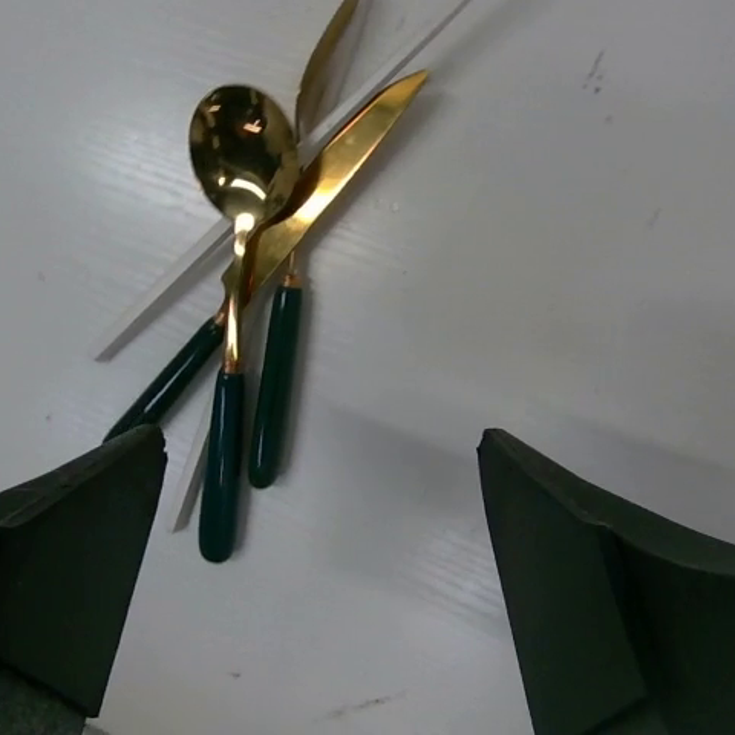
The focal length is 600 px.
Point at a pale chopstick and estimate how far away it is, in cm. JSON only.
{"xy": [140, 314], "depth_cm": 24.7}
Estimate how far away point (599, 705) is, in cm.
8.0
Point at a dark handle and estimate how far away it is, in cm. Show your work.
Pixel: (270, 432)
Endpoints: (261, 488), (290, 286)
Size in pixels = √((290 − 261)² + (488 − 286)²) = 204 px
Real size ≈ 8.0 cm
Distance = focal length × real size / size in pixels = 600 × 8.0 / 204 = 23.5 cm
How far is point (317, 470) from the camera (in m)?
0.243
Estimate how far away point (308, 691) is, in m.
0.256
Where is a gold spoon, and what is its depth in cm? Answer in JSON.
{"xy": [242, 138], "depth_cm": 20.2}
